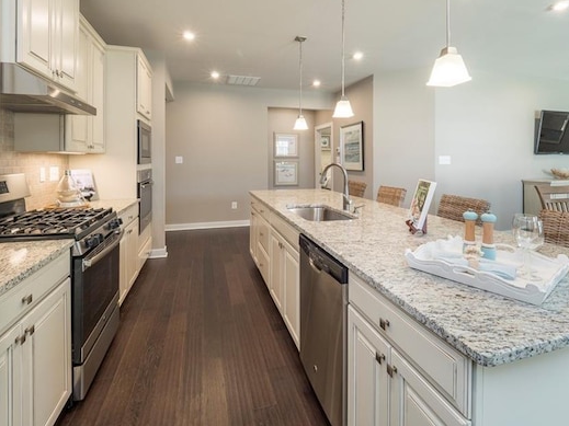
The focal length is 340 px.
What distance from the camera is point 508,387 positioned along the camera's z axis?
2.46ft

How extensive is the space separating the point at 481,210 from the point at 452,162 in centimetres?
356

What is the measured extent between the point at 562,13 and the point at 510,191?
303cm

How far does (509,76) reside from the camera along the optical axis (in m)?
5.31

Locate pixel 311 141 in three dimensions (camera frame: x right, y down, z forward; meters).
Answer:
(0.59, -1.51, 7.21)

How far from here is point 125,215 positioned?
292 centimetres

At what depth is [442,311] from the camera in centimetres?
85

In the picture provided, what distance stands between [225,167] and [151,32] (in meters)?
2.89

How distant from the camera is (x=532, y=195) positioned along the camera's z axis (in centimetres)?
529

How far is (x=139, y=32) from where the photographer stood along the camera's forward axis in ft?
11.9

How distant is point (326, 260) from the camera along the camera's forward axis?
1.51 metres

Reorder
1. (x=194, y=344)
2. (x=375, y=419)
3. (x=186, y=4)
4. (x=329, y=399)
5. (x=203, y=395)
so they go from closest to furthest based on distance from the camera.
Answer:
(x=375, y=419), (x=329, y=399), (x=203, y=395), (x=194, y=344), (x=186, y=4)

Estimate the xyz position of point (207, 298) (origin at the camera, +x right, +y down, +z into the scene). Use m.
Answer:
(-0.68, 0.76, 3.12)

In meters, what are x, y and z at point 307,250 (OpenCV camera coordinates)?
(0.12, 0.19, 1.75)

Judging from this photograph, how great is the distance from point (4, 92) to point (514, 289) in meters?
2.26

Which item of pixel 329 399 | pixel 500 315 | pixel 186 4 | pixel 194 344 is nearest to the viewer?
pixel 500 315

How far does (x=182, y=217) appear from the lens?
20.3ft

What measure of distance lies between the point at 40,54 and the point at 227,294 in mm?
2238

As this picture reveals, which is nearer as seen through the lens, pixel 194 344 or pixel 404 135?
pixel 194 344

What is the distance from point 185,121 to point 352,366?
5.55 meters

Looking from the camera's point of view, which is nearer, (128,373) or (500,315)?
(500,315)

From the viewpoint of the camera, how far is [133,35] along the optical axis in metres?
3.74

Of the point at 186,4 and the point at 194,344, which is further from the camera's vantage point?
the point at 186,4
